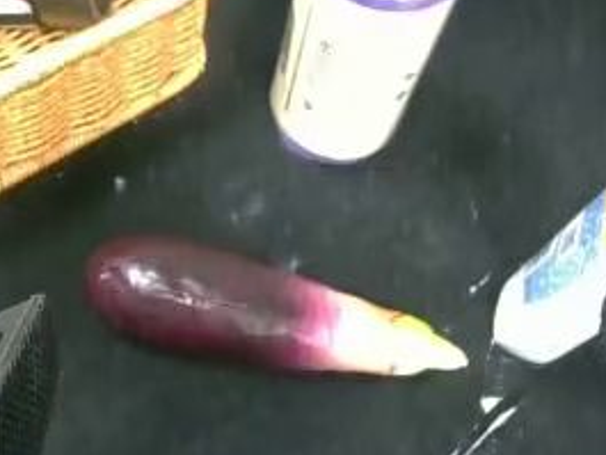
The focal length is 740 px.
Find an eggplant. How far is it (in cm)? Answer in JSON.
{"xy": [188, 296], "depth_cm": 29.9}
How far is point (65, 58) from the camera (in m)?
0.295
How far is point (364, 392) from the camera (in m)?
0.334
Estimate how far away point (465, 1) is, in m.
0.432
